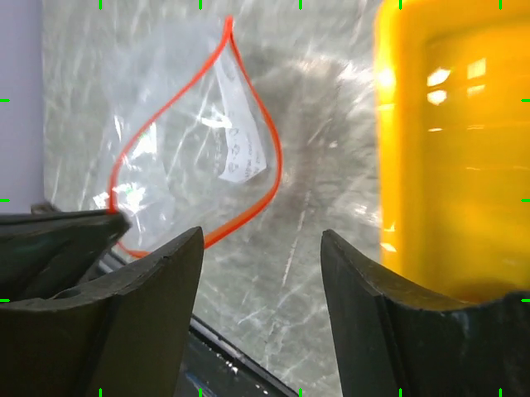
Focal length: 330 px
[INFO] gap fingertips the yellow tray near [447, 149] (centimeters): 15
